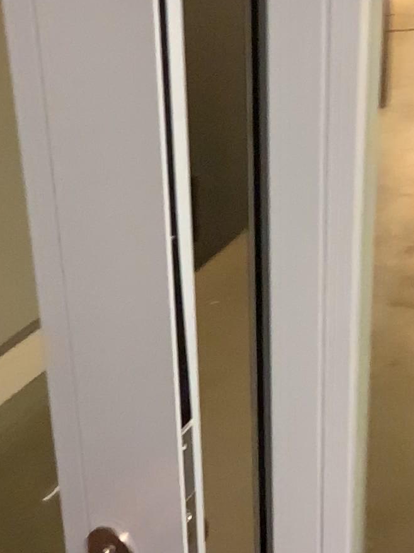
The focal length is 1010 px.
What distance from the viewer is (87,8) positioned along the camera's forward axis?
19.1 inches

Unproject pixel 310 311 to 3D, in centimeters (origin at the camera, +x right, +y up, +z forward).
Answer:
(7, -2, 66)

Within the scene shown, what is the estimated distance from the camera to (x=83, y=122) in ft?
1.68

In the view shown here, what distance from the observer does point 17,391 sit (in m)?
3.10

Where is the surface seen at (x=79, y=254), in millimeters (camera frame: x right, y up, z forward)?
(-71, 12, 557)

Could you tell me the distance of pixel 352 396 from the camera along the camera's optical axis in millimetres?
688

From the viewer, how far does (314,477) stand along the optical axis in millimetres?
707

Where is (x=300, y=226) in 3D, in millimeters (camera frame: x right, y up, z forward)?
(60, 32, 644)

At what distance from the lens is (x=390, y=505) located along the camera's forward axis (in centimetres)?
271

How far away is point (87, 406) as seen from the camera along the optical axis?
1.97ft

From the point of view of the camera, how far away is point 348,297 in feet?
2.14

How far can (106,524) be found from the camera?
24.5 inches
